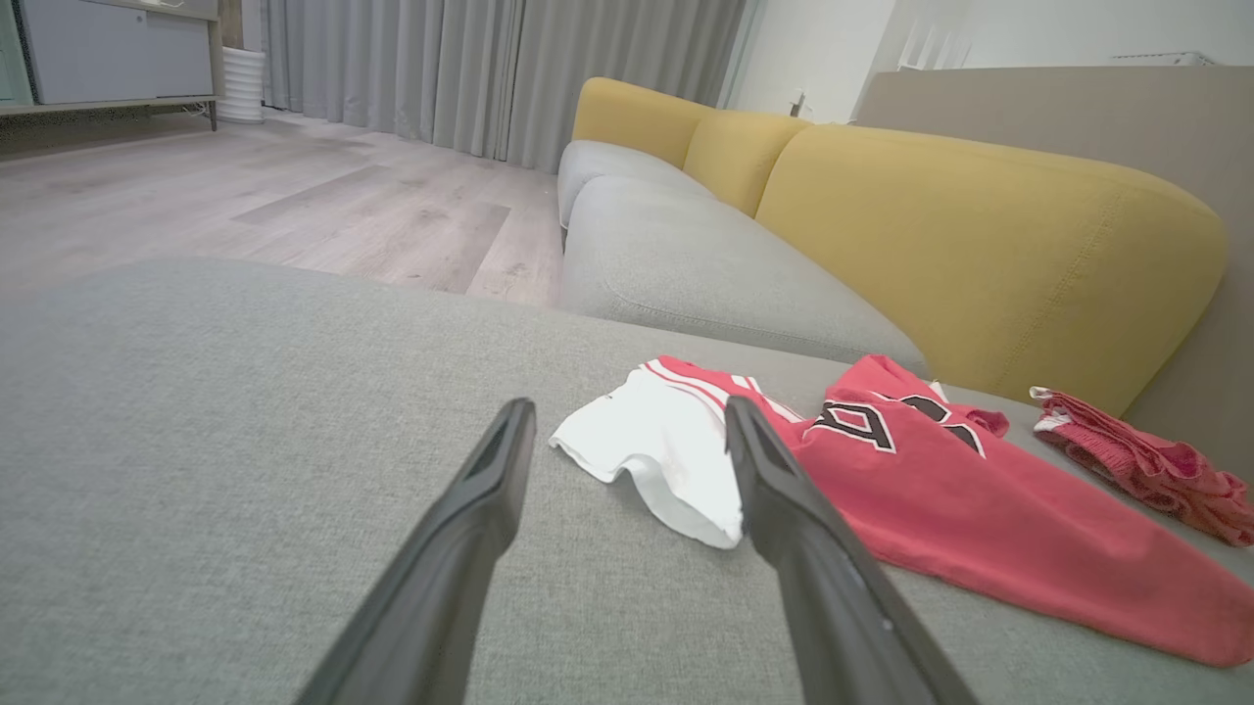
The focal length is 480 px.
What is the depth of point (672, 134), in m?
2.635
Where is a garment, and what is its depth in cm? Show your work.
Location: (1133, 458)
Edges: (1129, 493), (1157, 436)
Size in pixels = √((1157 - 1129)² + (493 - 436)²) = 64 px
Physical size ≈ 5.2 cm
Distance from the camera = focal length · physical size / size in pixels = 480 · 5.2 / 64 = 39.0 cm
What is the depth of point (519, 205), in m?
2.381
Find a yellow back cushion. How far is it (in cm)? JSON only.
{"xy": [738, 143], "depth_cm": 188.2}
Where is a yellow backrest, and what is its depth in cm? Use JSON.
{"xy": [1034, 258], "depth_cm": 67.0}
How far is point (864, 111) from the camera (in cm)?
167.0
